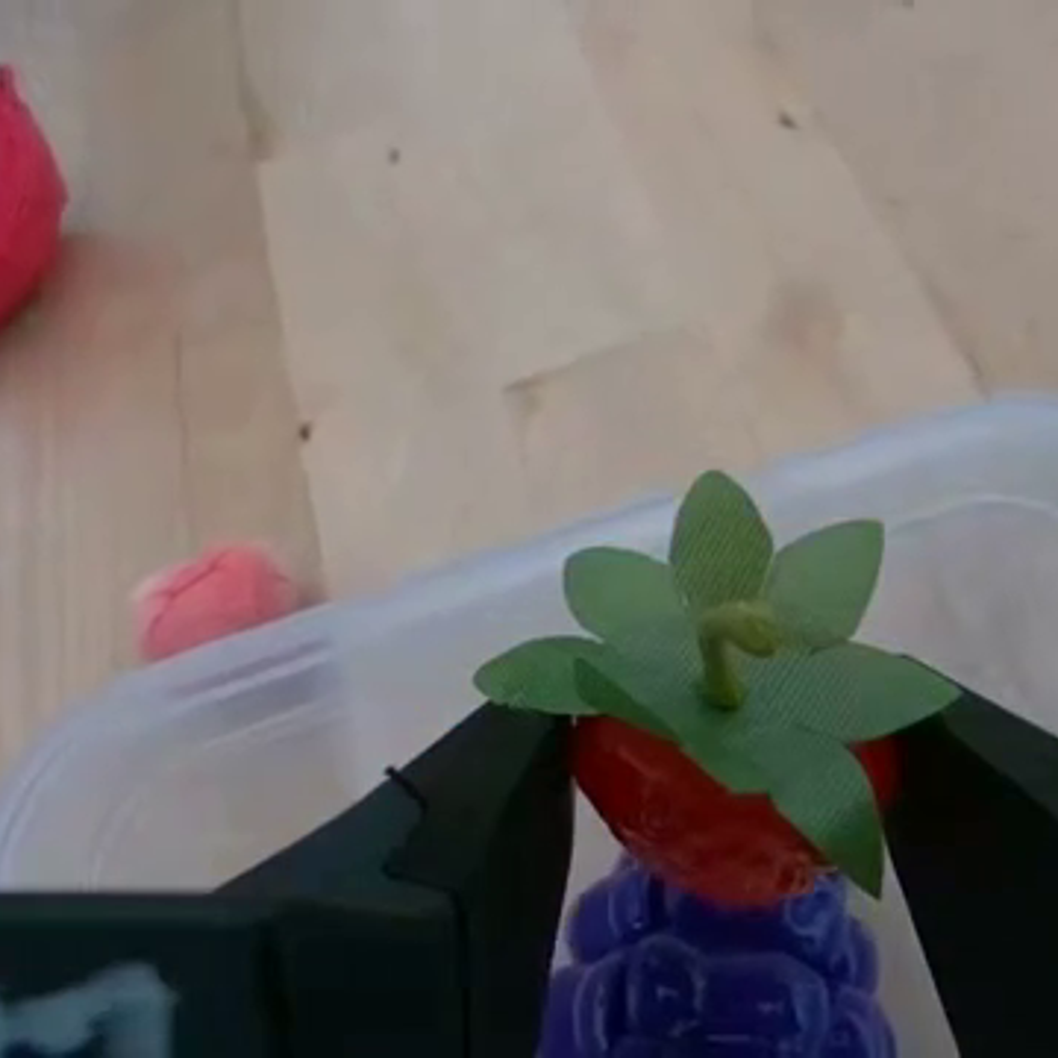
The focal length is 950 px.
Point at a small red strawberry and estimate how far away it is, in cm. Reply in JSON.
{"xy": [739, 709], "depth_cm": 8.5}
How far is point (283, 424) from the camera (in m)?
0.21
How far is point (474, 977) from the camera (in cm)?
6.2
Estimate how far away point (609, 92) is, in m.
0.25
